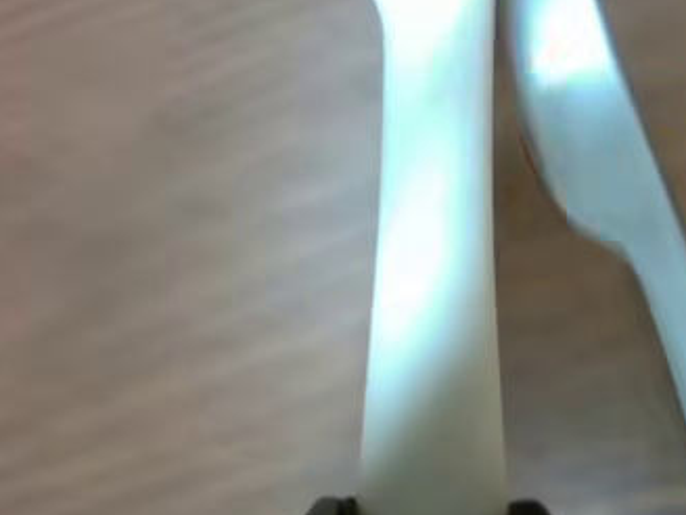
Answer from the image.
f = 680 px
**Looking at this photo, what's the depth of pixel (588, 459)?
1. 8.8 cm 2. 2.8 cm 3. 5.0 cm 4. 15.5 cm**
4

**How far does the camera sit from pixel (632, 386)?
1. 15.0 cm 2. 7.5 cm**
1

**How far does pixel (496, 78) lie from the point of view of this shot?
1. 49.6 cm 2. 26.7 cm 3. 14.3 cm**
3

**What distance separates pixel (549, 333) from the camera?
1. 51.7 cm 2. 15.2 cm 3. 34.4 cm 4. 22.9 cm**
2

